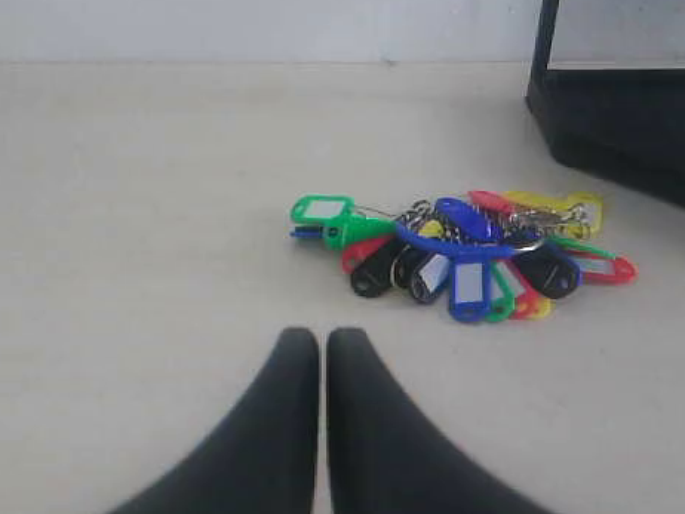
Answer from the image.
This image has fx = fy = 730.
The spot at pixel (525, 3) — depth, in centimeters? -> I'd say 64 cm.
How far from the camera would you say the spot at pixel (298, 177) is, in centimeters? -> It's about 51 cm away.
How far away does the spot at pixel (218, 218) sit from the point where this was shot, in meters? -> It's roughly 0.47 m from the lens.
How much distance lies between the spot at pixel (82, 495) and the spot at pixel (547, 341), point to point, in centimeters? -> About 23 cm, straight-line.
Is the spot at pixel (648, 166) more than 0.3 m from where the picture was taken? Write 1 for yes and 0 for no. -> 1
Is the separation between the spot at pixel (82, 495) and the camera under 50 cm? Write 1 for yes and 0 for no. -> 1
